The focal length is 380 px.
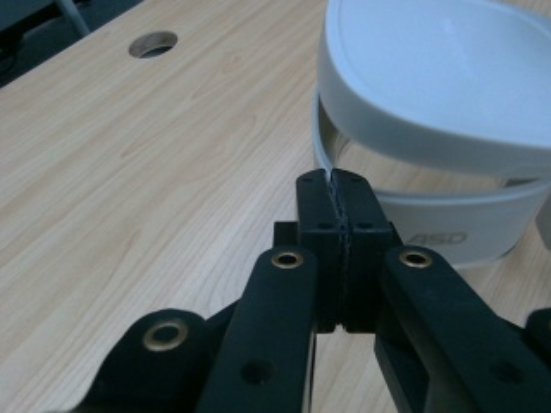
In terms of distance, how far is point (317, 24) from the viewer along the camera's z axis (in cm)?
35.6

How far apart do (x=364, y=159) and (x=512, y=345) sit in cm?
20.3

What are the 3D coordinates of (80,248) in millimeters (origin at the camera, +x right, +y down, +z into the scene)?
(-120, 26, 238)

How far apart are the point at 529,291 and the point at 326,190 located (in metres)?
0.140

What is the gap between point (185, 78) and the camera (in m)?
0.333

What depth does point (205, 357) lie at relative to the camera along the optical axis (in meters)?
0.062

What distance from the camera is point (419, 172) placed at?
0.763 feet

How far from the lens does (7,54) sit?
5.625 feet

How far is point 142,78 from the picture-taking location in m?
0.342

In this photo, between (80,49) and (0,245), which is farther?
(80,49)

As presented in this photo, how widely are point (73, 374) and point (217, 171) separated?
0.464 ft

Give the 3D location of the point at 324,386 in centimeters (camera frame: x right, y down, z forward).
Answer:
(2.2, 8.2, 16.8)

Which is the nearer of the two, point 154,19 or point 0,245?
point 0,245

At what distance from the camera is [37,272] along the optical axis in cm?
23.3

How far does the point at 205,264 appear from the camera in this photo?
0.714ft

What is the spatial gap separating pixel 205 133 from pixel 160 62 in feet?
0.382

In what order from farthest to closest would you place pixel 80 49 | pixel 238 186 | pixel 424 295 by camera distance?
pixel 80 49 > pixel 238 186 > pixel 424 295

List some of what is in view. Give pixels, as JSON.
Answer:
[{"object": "pale grey rim band", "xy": [453, 221]}]
